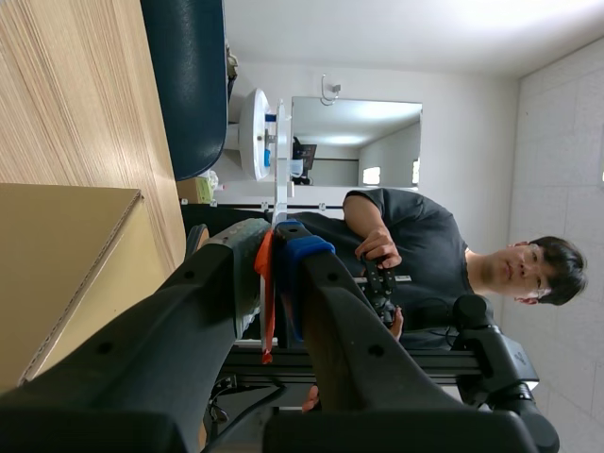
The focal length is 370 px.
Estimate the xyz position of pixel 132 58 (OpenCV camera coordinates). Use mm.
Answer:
(-184, -174, 384)

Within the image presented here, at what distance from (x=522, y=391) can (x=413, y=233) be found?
46.8cm

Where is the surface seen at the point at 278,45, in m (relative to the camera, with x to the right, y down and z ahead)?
(-0.179, -1.096, 2.259)

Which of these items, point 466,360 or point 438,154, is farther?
point 438,154

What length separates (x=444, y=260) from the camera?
42.31 inches

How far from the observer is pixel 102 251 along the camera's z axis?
0.144 meters

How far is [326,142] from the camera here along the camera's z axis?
10.050ft

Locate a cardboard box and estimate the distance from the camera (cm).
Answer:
[57, 255], 13.9 cm

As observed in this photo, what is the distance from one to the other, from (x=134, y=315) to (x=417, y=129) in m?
2.709

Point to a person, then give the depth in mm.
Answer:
[425,245], 1067 mm

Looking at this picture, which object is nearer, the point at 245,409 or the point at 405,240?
the point at 245,409

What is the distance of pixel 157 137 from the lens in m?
0.469

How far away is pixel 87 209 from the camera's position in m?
0.162

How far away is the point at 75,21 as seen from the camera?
28.2 centimetres

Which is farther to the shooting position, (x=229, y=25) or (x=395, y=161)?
(x=395, y=161)

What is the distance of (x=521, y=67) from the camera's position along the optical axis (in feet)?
7.598

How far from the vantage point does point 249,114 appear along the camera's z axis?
2.186 meters

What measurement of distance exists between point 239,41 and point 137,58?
6.801 ft

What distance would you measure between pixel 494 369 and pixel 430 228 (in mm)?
416

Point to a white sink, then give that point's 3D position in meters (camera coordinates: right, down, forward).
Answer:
(255,132), at (-0.318, -0.551, 2.233)
